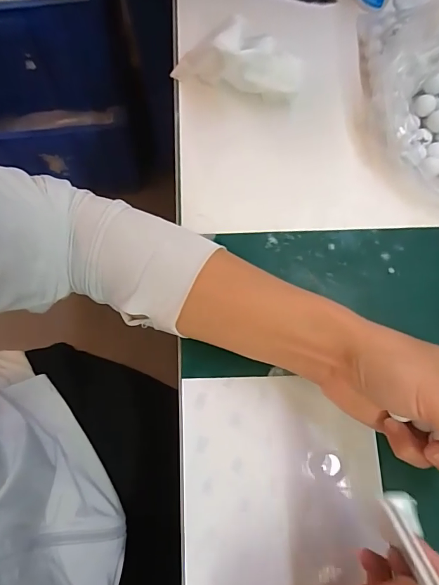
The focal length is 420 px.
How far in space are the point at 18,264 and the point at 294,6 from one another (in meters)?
0.370

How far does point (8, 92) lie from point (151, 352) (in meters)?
0.823

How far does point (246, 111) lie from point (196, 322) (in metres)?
0.217

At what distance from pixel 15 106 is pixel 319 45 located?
2.859ft

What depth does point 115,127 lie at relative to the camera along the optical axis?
111.5 cm

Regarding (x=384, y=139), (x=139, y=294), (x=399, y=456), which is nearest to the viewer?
(x=399, y=456)

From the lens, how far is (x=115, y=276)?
0.297 m

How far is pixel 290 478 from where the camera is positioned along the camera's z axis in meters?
0.281

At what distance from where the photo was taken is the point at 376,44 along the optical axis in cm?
40.6

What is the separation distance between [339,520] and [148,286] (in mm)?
202

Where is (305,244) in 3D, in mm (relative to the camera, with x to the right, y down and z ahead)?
(69, -36, 353)

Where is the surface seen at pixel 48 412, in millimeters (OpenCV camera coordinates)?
(-168, 120, 396)

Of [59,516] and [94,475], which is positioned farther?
[94,475]

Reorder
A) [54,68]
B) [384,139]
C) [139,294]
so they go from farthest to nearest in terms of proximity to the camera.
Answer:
[54,68] > [384,139] > [139,294]

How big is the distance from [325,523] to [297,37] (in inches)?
16.24

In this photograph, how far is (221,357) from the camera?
30.6cm

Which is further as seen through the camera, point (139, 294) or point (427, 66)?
point (427, 66)

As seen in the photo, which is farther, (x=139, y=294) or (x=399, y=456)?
(x=139, y=294)

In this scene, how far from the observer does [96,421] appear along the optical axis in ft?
1.553

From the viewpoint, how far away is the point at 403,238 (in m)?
0.357

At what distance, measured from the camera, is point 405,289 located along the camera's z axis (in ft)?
1.121

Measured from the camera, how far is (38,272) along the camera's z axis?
0.894 feet

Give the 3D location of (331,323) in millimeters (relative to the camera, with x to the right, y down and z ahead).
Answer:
(66, 21, 254)
